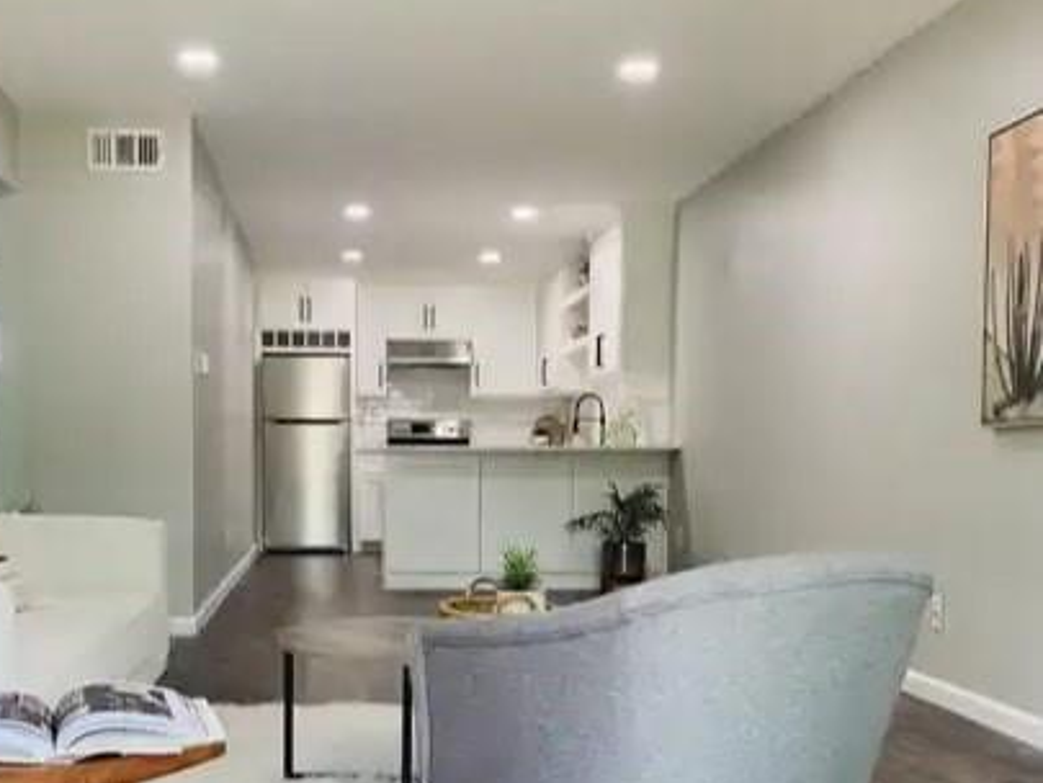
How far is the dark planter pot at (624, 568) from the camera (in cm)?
791.8
